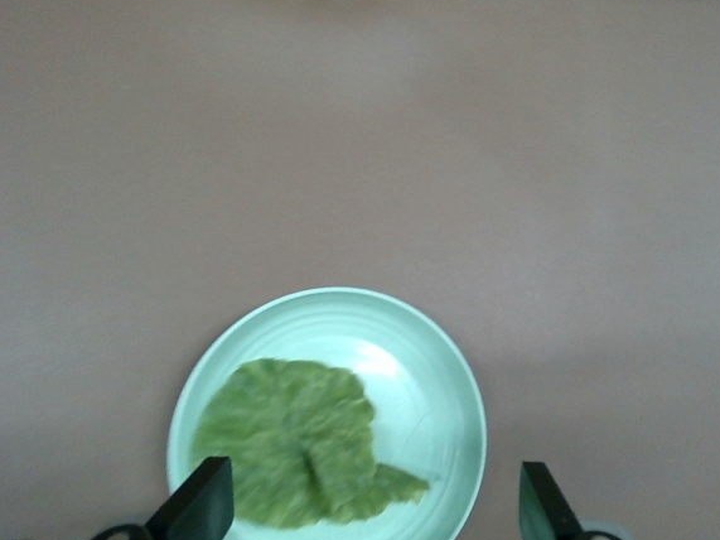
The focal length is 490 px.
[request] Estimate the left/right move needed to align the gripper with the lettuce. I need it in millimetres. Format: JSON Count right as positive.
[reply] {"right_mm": -59}
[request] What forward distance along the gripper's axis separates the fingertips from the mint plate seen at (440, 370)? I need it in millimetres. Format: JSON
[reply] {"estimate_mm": 169}
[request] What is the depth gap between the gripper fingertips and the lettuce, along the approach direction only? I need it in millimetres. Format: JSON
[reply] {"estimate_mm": 140}
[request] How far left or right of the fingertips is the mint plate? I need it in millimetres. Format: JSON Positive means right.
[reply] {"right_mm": 33}
